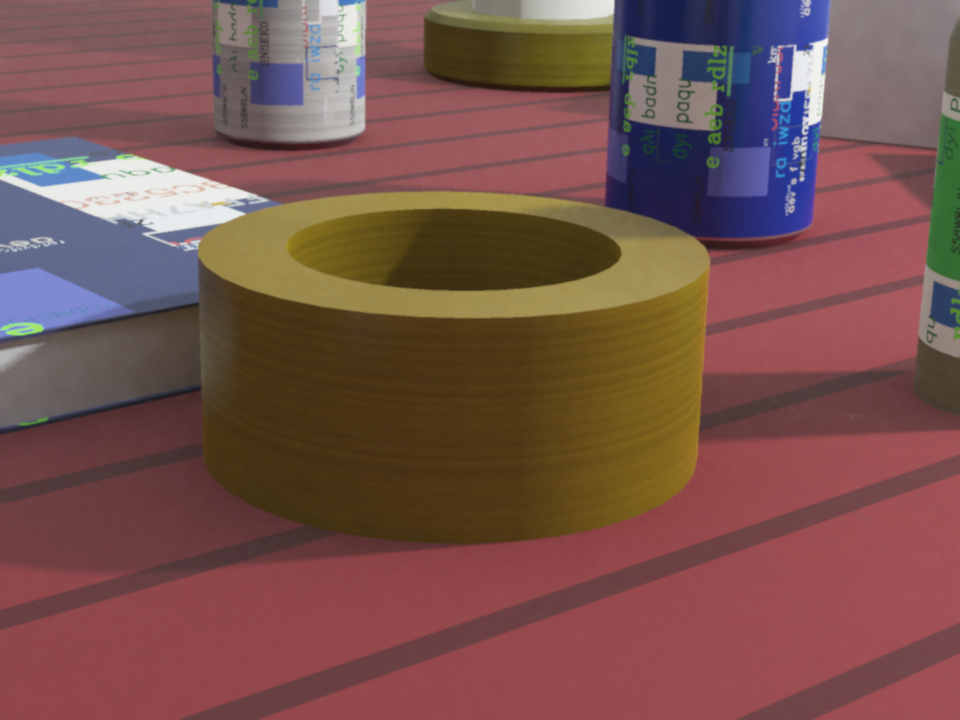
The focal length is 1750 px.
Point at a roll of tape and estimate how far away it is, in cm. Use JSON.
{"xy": [451, 368], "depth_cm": 34.5}
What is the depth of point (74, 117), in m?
0.810
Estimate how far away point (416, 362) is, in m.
0.345
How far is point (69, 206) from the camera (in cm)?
53.4
